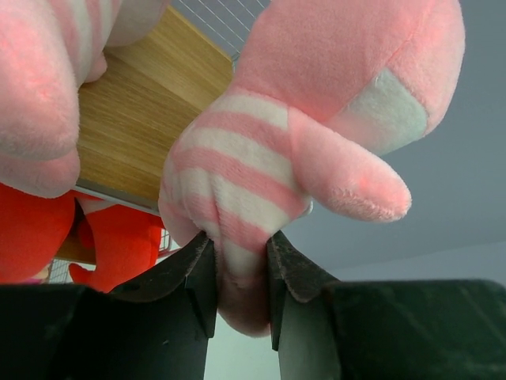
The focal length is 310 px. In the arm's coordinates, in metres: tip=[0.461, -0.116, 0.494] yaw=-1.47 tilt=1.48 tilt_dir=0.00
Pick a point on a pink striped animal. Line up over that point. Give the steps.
Pink striped animal: pixel (341, 82)
Going straight down, the gripper lands at: (243, 228)
Gap right in the image ~ -0.028 m (measured parallel to the ground, though from here the point appears right of the landing spot)
Gap up in the image ~ 0.024 m
Image right, in the arm's axes = (cos(yaw), sin(yaw)) = (cos(-1.47), sin(-1.47)) = (0.101, -0.995)
Image up, in the arm's axes = (-sin(yaw), cos(yaw)) = (0.995, 0.101)
Move = gap right * image right + gap up * image up = -0.028 * (0.101, -0.995) + 0.024 * (0.995, 0.101) = (0.021, 0.030) m
New position = tip + move = (0.461, -0.116) + (0.021, 0.030) = (0.482, -0.086) m
Length of the move = sqrt(0.021**2 + 0.030**2) = 0.037 m
Already lined up (within 0.02 m)? 0.037 >= 0.02, so no
